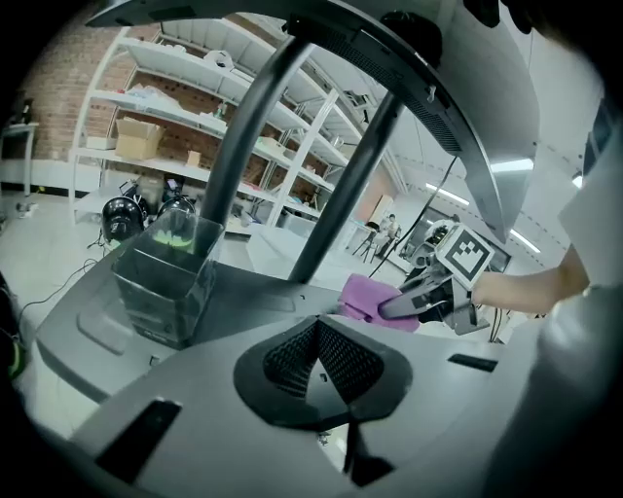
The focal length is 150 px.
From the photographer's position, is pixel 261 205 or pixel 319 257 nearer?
pixel 319 257

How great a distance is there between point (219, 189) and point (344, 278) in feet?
2.975

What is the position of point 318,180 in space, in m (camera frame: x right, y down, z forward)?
(0.075, -0.826, 1.771)

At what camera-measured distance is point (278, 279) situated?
28.2 cm

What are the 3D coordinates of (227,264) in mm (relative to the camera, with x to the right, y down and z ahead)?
(-740, 162, 1162)

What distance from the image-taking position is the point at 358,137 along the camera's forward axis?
1.773 m

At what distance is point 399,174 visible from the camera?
11.955 feet

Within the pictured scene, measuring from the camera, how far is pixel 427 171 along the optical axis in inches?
116.75

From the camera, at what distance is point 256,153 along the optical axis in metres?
1.636

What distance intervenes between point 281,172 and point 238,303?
7.250 ft

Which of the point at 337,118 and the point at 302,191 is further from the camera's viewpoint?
the point at 302,191

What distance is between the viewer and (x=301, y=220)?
194.5 cm

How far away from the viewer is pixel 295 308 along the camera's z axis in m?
0.234

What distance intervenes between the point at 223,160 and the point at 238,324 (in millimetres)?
229

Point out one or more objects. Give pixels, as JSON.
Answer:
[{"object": "clear box", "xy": [164, 278]}]

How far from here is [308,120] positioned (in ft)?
5.837

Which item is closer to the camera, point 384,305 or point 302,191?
point 384,305

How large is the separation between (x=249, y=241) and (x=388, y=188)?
187.21 inches
